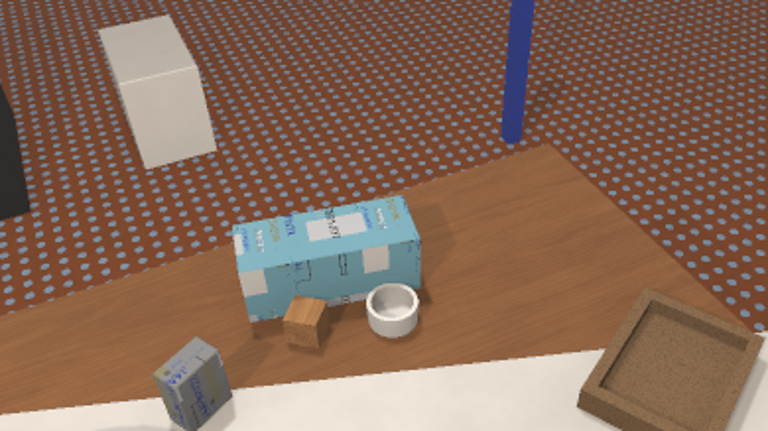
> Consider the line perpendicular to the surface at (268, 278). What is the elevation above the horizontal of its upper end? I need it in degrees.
1
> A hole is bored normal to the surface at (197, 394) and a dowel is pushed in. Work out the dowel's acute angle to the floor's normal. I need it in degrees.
90
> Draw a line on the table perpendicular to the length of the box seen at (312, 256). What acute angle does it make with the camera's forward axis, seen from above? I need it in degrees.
13
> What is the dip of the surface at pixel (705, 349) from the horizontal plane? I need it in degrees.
0
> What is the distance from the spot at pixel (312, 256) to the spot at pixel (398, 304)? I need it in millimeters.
78
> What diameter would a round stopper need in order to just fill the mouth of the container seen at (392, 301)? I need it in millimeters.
31
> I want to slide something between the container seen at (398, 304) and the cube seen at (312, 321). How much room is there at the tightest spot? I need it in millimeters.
28
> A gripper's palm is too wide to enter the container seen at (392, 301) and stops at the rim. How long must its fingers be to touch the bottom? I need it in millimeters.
16
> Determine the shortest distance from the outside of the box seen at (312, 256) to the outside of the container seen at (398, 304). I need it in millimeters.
5
